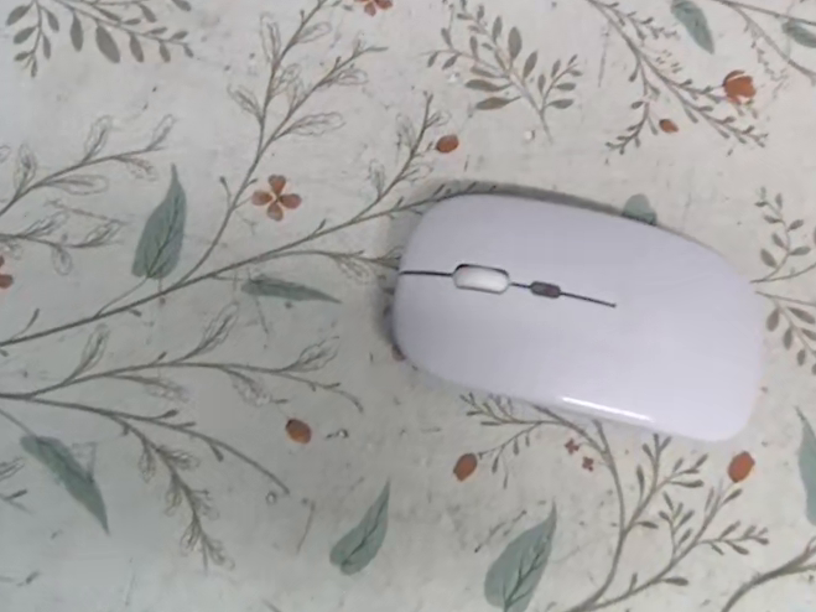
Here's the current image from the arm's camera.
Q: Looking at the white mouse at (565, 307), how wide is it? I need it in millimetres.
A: Just about 55 mm.
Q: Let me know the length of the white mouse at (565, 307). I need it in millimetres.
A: It measures roughly 108 mm.
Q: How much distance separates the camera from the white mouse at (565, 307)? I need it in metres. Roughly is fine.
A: It's 0.23 m away.
